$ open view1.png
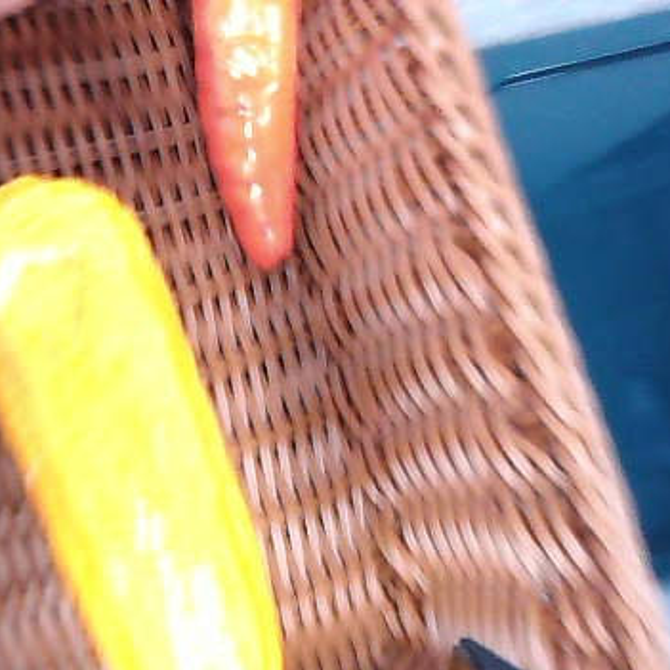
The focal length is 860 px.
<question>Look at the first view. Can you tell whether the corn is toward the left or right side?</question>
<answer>Left.</answer>
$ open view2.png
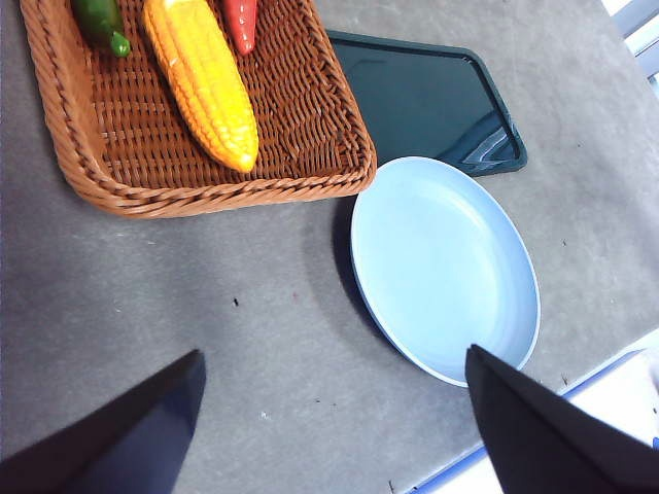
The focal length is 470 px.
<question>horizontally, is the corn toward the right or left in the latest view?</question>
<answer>Left.</answer>
